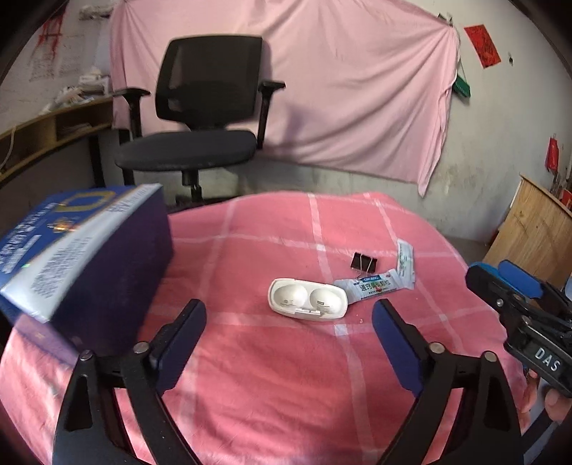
Q: Work out how far the white empty plastic blister tray seen at 307,298 is from the camera's viewpoint. Answer in centimeters. Answer in a sentence.
A: The white empty plastic blister tray seen at 307,298 lies at roughly 15.7 cm from the camera.
Q: How far off is the blue-white wrapper seen at 375,286 from whoever took this picture? Answer in centimeters. Answer in a sentence.
A: From the lens, the blue-white wrapper seen at 375,286 is about 18.5 cm away.
Q: What depth does the camera see the black office chair seen at 200,118 at? Answer in centimeters. Answer in a sentence.
A: The black office chair seen at 200,118 is at a depth of 83.8 cm.
Q: Measure the straight-line distance from pixel 239,279 to the black binder clip seen at 364,263. Answer in centimeters. Answer in a sentence.
A: Measured in 3D, the distance from pixel 239,279 to the black binder clip seen at 364,263 is 12.1 cm.
Q: Estimate the camera's range to the long white sachet seen at 405,258. Answer in centimeters. Answer in a sentence.
A: The estimated depth of the long white sachet seen at 405,258 from the camera is 22.6 cm.
Q: checking depth order, the black binder clip seen at 364,263 or the pink checked cloth seen at 272,376 nearer the camera? Answer in a sentence.
A: Between the black binder clip seen at 364,263 and the pink checked cloth seen at 272,376, the one more in the foreground is the pink checked cloth.
Q: Estimate depth: pixel 239,279. Answer in centimeters. Tell me briefly.
A: Pixel 239,279 appears at a camera distance of 17.5 cm.
